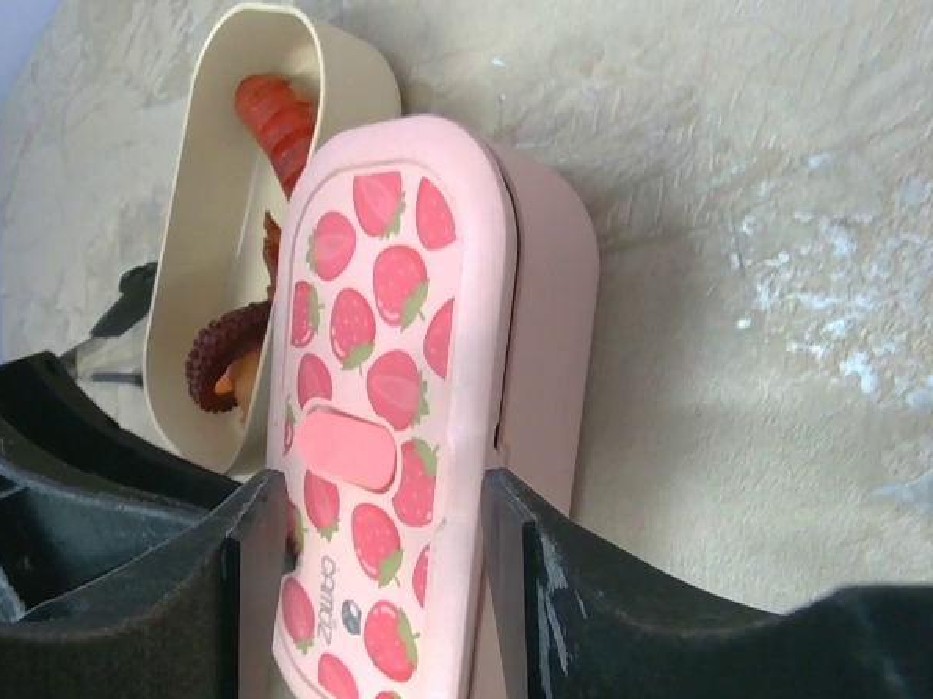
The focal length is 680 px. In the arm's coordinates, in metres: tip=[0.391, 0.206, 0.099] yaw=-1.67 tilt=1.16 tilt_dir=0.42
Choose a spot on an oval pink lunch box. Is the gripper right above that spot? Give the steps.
Oval pink lunch box: pixel (438, 296)
Going straight down, the gripper lands at: (593, 492)
Offset right in the picture ~ -0.006 m
Offset up in the picture ~ 0.052 m
Picture right, in the arm's axes = (cos(yaw), sin(yaw)) = (cos(-1.67), sin(-1.67)) = (-0.099, -0.995)
Picture up, in the arm's axes = (-sin(yaw), cos(yaw)) = (0.995, -0.099)
Move = offset right * picture right + offset up * picture up = -0.006 * (-0.099, -0.995) + 0.052 * (0.995, -0.099) = (0.052, 0.001) m
New position = tip + move = (0.391, 0.206) + (0.052, 0.001) = (0.443, 0.207) m
Distance to move = sqrt(0.052**2 + 0.001**2) = 0.052 m
Lined up (within 0.02 m)? 0.052 >= 0.02, so no
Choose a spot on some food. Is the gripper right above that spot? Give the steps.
Food: pixel (276, 113)
Going straight down, the gripper lands at: (593, 492)
Offset right in the picture ~ -0.108 m
Offset up in the picture ~ 0.146 m
Picture right, in the arm's axes = (cos(yaw), sin(yaw)) = (cos(-1.67), sin(-1.67)) = (-0.099, -0.995)
Picture up, in the arm's axes = (-sin(yaw), cos(yaw)) = (0.995, -0.099)
Move = offset right * picture right + offset up * picture up = -0.108 * (-0.099, -0.995) + 0.146 * (0.995, -0.099) = (0.156, 0.093) m
New position = tip + move = (0.391, 0.206) + (0.156, 0.093) = (0.547, 0.299) m
Distance to move = sqrt(0.156**2 + 0.093**2) = 0.182 m
Lined up (within 0.02 m)? 0.182 >= 0.02, so no
